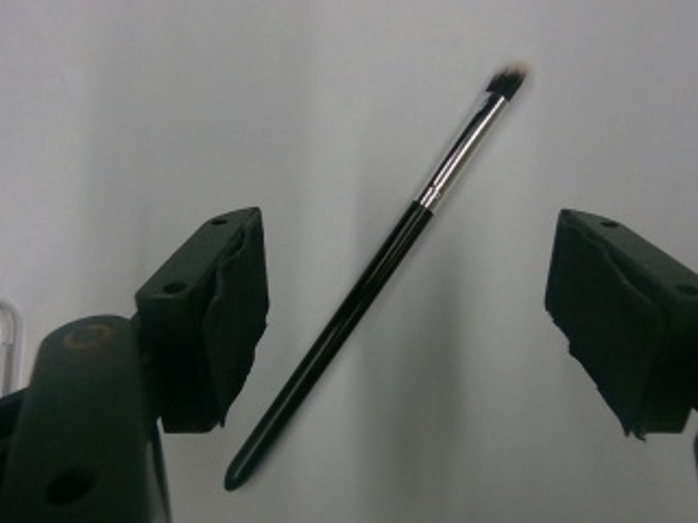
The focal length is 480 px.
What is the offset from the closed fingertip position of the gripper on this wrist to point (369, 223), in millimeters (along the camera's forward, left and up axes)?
(39, 5, 7)

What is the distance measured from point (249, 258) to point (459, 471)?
9.7 centimetres

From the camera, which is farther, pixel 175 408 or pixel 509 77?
pixel 509 77

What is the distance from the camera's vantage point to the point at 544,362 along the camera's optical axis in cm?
14.2

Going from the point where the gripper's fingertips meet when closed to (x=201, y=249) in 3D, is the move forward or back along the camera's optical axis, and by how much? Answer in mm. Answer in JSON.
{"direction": "back", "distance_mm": 19}

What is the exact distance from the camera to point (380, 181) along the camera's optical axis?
14.6 cm

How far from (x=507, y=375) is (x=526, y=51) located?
0.332 feet

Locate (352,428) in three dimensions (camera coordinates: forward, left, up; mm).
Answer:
(146, -1, -51)

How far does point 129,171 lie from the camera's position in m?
0.151

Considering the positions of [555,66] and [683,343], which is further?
[555,66]

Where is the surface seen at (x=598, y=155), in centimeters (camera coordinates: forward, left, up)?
(14.2, -7.8, 3.3)

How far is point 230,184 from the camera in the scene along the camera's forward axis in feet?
0.489

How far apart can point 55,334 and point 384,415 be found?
96 mm

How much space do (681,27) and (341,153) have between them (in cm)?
11.4

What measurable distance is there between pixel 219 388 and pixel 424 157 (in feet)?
0.313

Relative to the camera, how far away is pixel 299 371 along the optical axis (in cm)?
14.7

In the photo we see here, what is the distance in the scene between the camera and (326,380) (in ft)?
0.481

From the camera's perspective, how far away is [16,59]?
153 millimetres

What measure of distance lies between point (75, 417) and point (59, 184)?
0.116 metres

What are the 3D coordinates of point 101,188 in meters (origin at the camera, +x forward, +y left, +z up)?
(0.151, 0.077, 0.023)

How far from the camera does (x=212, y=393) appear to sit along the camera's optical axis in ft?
0.260

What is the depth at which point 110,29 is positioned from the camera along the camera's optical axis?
15.2cm

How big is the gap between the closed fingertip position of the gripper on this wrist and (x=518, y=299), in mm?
57

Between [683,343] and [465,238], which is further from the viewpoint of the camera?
[465,238]

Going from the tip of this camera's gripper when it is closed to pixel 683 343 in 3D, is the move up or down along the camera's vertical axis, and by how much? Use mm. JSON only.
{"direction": "down", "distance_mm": 17}
